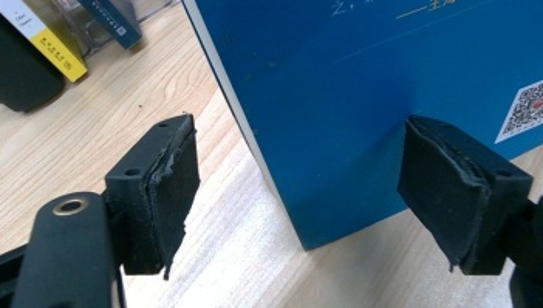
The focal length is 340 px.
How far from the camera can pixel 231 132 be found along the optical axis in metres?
0.185

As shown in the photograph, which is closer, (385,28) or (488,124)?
(385,28)

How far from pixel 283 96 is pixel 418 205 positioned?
0.049 m

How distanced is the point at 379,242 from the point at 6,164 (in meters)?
0.227

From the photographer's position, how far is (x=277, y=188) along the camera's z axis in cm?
10.3

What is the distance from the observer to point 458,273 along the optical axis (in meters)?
0.120

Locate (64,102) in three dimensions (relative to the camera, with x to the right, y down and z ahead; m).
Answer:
(-0.147, -0.036, 0.239)

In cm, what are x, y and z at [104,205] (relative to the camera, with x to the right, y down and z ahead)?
(-3.4, 1.1, 7.0)

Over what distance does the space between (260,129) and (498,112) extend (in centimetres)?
8.6

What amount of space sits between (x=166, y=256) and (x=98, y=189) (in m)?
0.125

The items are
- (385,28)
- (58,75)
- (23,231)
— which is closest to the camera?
(385,28)

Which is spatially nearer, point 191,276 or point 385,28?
point 385,28

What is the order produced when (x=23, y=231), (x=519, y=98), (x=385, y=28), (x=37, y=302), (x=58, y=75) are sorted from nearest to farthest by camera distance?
(x=37, y=302)
(x=385, y=28)
(x=519, y=98)
(x=23, y=231)
(x=58, y=75)

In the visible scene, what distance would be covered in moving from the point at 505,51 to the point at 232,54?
8.1 cm

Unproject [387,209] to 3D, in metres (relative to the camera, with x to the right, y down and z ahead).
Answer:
(0.046, 0.022, 0.133)

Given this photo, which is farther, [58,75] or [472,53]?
[58,75]

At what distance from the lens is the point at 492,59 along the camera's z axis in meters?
0.096

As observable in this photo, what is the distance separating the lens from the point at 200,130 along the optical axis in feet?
0.628

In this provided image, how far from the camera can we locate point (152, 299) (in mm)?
141

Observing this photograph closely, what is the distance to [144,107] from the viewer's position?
0.215m

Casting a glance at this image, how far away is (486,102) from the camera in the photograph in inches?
4.28

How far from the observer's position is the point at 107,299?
5.0 cm
